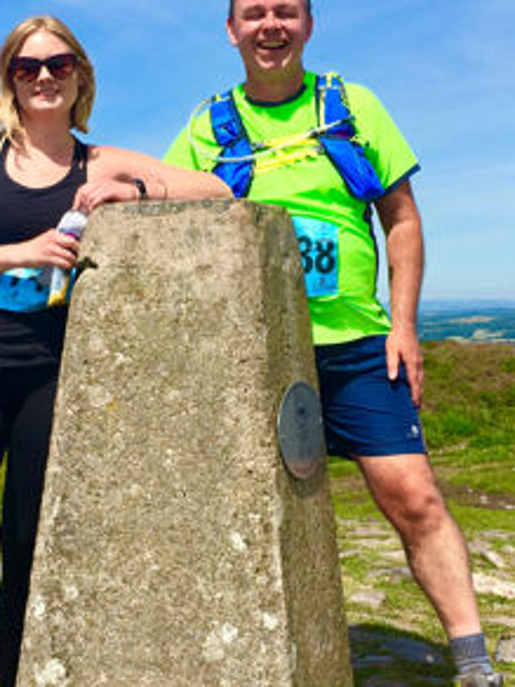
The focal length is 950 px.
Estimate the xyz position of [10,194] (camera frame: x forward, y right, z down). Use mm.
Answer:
(3789, -995, -602)

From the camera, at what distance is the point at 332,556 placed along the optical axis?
13.4 feet

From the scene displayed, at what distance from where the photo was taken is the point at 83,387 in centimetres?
360

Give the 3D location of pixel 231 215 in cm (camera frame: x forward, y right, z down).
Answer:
(348, -10, -47)

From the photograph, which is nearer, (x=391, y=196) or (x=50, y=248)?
(x=50, y=248)

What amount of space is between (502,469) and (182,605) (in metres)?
9.42

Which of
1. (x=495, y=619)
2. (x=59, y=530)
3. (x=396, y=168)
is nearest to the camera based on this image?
(x=59, y=530)

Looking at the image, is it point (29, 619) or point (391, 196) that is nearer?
point (29, 619)

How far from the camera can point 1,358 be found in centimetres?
378

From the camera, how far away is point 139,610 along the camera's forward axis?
3.46 metres

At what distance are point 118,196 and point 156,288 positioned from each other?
435mm

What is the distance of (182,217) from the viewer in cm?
353

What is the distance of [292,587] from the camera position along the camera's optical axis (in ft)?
11.3

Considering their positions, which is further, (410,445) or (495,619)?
(495,619)

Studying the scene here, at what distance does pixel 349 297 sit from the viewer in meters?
4.18

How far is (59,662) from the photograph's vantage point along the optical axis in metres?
3.53

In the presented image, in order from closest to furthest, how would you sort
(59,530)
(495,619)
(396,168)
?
(59,530), (396,168), (495,619)

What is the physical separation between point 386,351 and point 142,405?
126 cm

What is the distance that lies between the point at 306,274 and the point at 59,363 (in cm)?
113

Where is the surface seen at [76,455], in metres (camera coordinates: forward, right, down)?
(3.59, -0.69, 0.42)

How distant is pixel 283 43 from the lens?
163 inches

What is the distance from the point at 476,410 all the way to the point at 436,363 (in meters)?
4.08

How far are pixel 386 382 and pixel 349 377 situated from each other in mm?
169
